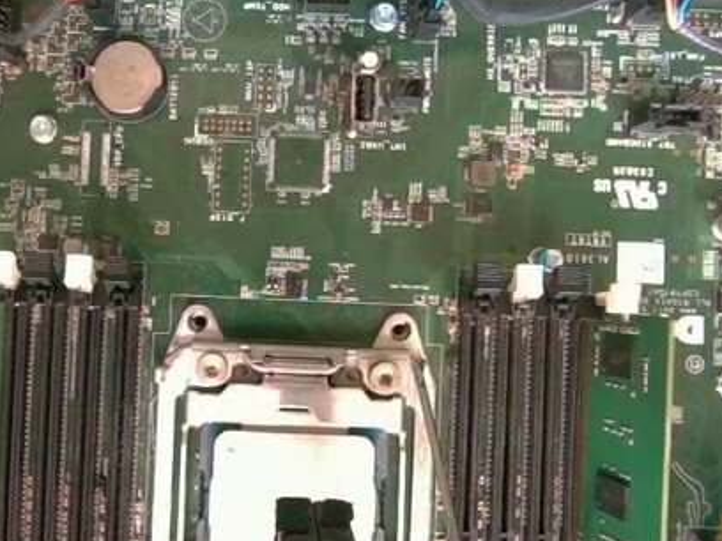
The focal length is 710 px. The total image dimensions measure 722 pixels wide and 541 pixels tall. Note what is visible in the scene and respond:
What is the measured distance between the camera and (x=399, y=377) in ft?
0.620

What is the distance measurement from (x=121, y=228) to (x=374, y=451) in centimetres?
9.2

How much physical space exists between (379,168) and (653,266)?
0.081 meters

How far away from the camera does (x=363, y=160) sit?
197 millimetres

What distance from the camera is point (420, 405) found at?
0.195 metres

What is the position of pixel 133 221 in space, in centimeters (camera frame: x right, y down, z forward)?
(-6.3, -1.4, 19.0)

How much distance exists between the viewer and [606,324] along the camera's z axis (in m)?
0.189

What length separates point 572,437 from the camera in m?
0.197

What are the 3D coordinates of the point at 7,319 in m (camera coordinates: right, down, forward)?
(-0.096, 0.013, 0.181)

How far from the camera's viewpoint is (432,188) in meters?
0.199

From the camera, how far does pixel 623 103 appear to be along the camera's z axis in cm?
20.6

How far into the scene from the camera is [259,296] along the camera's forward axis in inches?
7.60

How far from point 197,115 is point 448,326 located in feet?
0.299

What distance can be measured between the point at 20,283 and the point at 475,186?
12.6cm
